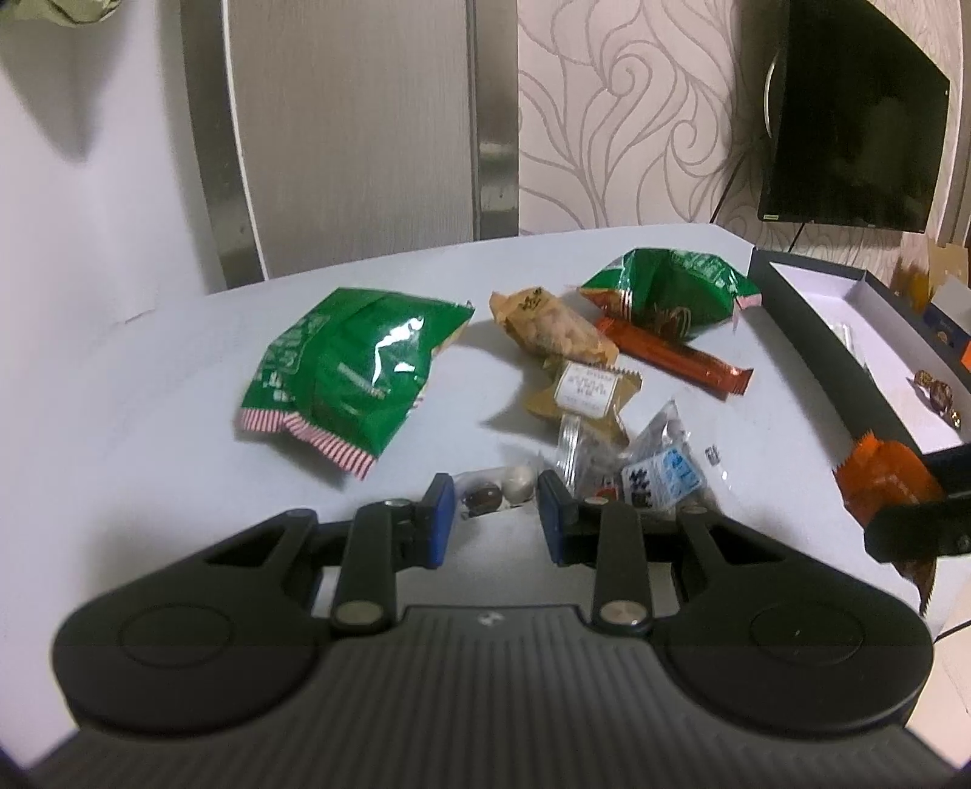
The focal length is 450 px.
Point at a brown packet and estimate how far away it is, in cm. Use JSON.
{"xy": [544, 327], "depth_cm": 28.0}
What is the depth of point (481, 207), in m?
0.54
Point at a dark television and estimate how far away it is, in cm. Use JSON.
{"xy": [851, 171], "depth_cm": 63.2}
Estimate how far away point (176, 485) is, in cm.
21.1
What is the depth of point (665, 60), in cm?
52.3
